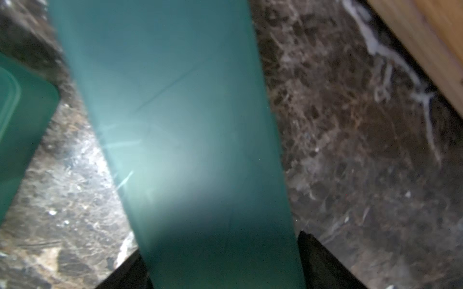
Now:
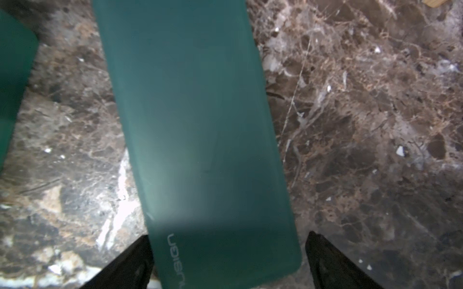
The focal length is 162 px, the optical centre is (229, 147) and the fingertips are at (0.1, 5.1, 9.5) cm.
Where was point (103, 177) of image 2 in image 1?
[104, 249]
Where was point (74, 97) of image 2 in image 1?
[88, 168]
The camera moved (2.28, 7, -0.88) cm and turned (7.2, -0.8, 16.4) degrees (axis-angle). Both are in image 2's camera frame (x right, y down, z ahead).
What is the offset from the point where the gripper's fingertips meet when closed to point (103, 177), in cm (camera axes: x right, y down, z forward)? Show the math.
Match in image 1: (104, 249)
Lens distortion: small
Corrected for the turn = (104, 249) rotated by (-7.2, 0.8, -16.4) degrees = (134, 314)
Disparity in y = 314 - 177 = 137 px
Pixels from centre = 314 - 147 = 167 px
Depth = (focal length · move down - pixels from centre · move ahead) / disparity = (162 · 7 - 167 · (-0.88)) / 137 = (1134 - (-146.96)) / 137 = 1280.96 / 137 = 9.4 cm
Right of the camera = (x - centre x) · depth / focal length = (103 - 229) · 9.4 / 162 = -7.3 cm
Down from the camera = (y - centre y) · depth / focal length = (177 - 147) · 9.4 / 162 = 1.7 cm
From the fingertips = (right, down, depth) - fingertips = (-7.3, 1.7, 9.4) - (0.1, 5.1, 9.5) = (-7.4, -3.4, -0.1) cm
Would closing now pinch that exact spot? no
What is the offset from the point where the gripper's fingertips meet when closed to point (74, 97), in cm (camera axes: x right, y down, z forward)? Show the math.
Match in image 1: (88, 168)
Lens distortion: small
Corrected for the turn = (88, 168) rotated by (-7.2, 0.8, -16.4) degrees = (101, 229)
Disparity in y = 229 - 97 = 132 px
Pixels from centre = 229 - 147 = 82 px
Depth = (focal length · move down - pixels from centre · move ahead) / disparity = (162 · 7 - 82 · (-0.88)) / 132 = (1134 - (-72.16)) / 132 = 1206.16 / 132 = 9.1 cm
Right of the camera ≈ -8.7 cm
Down from the camera ≈ -2.6 cm
From the fingertips = (right, down, depth) - fingertips = (-8.7, -2.6, 9.1) - (0.1, 5.1, 9.5) = (-8.8, -7.7, -0.4) cm
Would closing now pinch that exact spot? no
